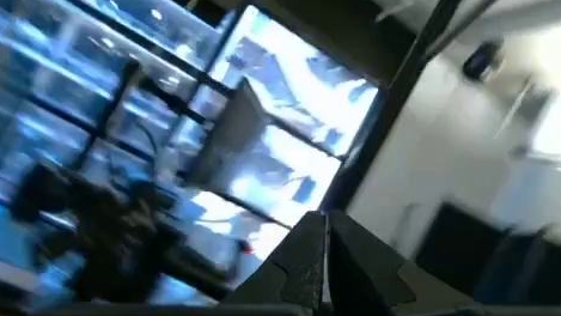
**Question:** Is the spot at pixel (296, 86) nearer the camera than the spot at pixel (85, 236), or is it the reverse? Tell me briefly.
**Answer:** The spot at pixel (85, 236).

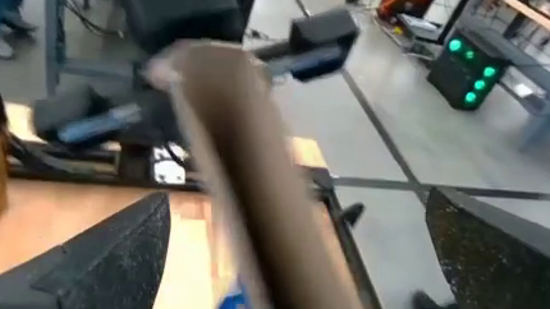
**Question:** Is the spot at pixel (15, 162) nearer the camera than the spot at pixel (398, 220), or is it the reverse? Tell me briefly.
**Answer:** The spot at pixel (15, 162).

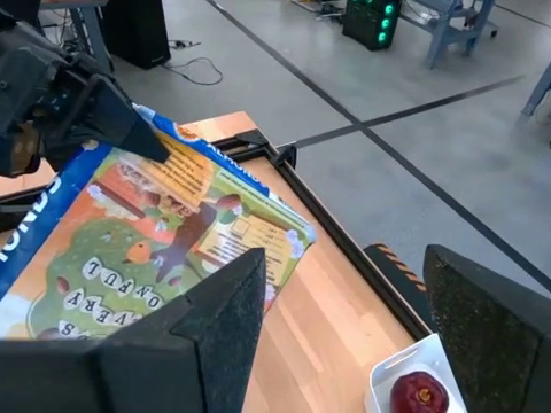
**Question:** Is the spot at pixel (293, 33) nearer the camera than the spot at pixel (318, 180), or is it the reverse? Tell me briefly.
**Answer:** The spot at pixel (318, 180).

